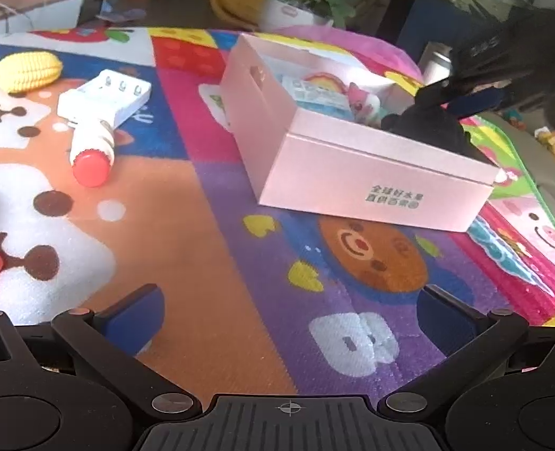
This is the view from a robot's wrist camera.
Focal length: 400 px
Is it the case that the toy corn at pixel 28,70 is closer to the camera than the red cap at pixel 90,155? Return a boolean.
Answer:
False
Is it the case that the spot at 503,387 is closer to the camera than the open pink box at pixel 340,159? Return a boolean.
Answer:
True
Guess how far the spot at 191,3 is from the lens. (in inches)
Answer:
In this image, the depth of the spot at 191,3 is roughly 139 inches.
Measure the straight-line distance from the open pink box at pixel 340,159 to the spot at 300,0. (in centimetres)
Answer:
The distance from the open pink box at pixel 340,159 to the spot at 300,0 is 118 centimetres.
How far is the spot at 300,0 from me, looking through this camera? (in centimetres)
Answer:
The spot at 300,0 lies at roughly 118 centimetres from the camera.
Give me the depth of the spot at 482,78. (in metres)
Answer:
In camera coordinates, the spot at 482,78 has a depth of 0.21 metres.
